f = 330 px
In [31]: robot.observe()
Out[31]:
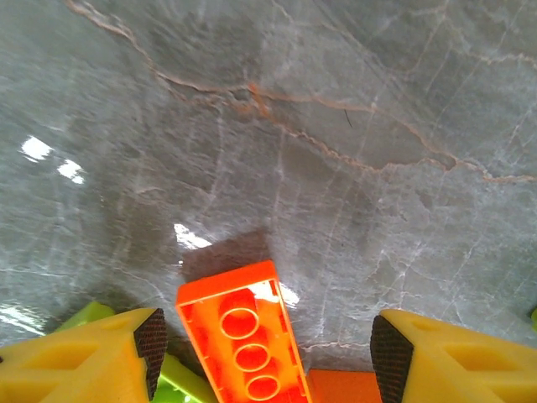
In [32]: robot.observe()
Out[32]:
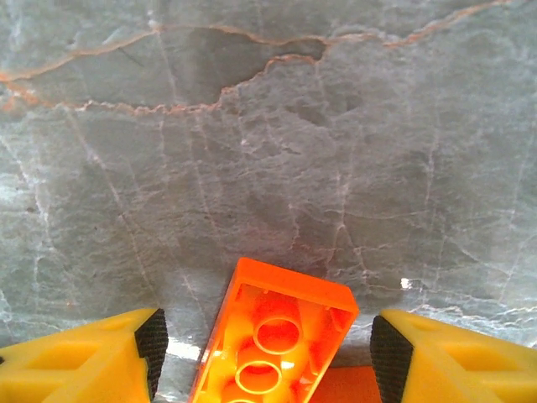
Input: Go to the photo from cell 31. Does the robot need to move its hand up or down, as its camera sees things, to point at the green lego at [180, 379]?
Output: down
